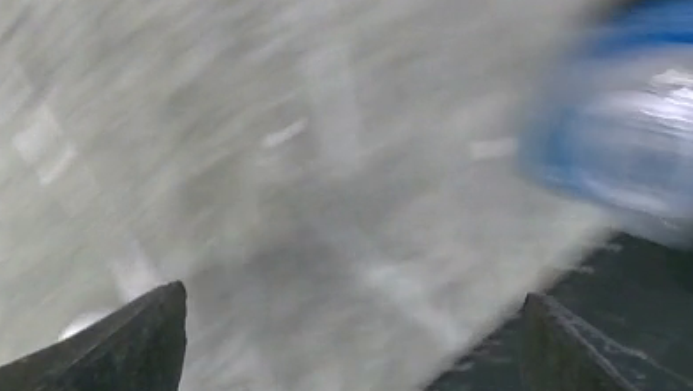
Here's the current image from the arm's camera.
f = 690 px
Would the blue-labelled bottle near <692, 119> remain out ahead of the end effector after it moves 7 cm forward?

No.

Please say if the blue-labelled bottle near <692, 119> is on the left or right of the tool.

Right.

